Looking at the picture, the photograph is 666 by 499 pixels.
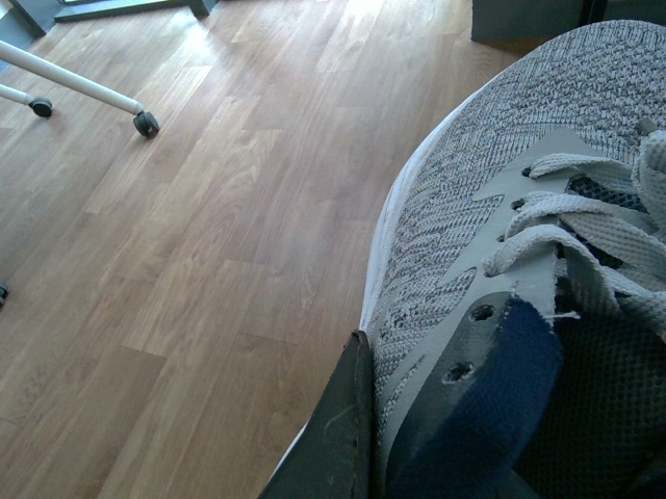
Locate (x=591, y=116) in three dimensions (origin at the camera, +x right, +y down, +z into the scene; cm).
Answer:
(7.1, -3.8, 11.3)

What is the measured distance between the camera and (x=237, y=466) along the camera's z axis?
56.3cm

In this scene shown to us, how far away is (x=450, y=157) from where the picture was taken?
131 millimetres

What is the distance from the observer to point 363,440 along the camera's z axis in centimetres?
6.6

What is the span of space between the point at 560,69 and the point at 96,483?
75.7 cm

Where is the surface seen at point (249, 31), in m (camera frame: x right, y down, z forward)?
(-0.249, -0.666, 1.226)

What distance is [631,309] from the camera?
81mm

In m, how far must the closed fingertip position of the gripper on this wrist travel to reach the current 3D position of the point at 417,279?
0.020

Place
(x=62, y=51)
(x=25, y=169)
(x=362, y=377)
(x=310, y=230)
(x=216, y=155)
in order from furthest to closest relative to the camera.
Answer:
1. (x=62, y=51)
2. (x=25, y=169)
3. (x=216, y=155)
4. (x=310, y=230)
5. (x=362, y=377)

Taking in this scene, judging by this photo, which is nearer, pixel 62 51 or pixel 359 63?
pixel 359 63

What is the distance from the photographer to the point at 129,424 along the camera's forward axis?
0.648 m

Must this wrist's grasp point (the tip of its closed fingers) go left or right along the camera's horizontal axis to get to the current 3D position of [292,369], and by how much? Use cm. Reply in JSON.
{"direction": "left", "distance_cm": 6.8}

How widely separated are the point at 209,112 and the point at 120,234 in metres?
0.383

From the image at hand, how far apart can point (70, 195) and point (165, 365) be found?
0.621 metres

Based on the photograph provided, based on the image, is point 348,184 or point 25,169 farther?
point 25,169

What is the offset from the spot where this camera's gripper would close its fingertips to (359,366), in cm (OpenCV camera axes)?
(-0.4, 0.1, -1.9)

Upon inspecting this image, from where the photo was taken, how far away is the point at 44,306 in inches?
33.55

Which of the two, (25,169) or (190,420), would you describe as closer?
(190,420)

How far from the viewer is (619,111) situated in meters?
0.111

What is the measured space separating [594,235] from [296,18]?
4.283ft

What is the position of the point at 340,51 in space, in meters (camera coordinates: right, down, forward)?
(0.019, -0.507, 1.026)

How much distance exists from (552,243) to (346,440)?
0.053 metres

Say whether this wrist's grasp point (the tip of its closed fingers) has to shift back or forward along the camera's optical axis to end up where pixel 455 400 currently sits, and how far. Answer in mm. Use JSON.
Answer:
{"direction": "back", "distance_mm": 43}

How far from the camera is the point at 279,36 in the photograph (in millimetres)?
1157

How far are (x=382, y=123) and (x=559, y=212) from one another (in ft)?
2.632

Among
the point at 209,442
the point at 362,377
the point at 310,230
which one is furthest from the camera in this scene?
the point at 310,230

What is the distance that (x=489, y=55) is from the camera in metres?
0.861
